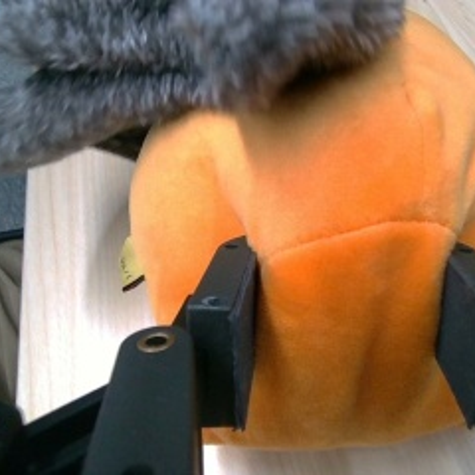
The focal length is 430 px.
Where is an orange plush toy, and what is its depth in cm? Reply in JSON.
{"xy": [361, 173], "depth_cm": 8.0}
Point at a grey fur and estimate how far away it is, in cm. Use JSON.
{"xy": [139, 62], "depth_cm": 10.3}
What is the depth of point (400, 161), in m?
0.080
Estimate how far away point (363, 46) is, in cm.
8.2
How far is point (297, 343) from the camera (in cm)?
8.7
